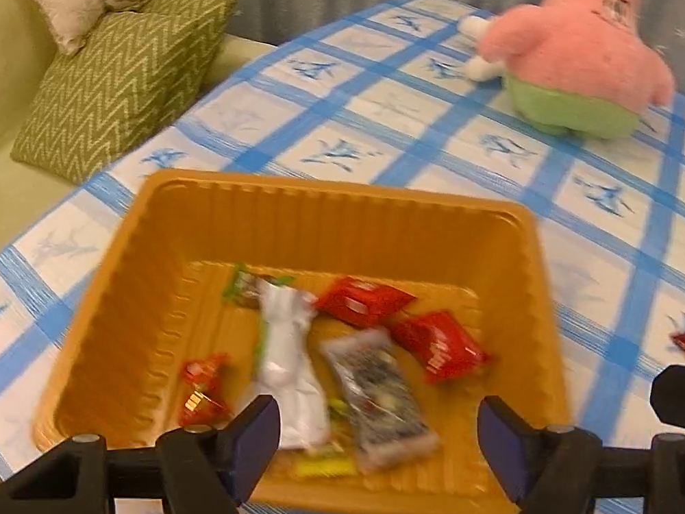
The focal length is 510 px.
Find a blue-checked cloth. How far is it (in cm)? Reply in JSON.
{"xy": [679, 225], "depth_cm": 45.4}
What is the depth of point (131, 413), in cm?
28.3
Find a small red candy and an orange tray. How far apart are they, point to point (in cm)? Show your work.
Small red candy: pixel (444, 346), depth ~ 30.4 cm
Orange tray: pixel (154, 309), depth ~ 32.2 cm
Offset in the image plane ~ 19.2 cm
Depth offset = 32.2 - 30.4 = 1.8 cm
Distance = sqrt(offset in the image plane**2 + depth offset**2) = sqrt(19.2**2 + 1.8**2) = 19.3 cm
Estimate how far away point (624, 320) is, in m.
0.374
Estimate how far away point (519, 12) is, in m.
0.436
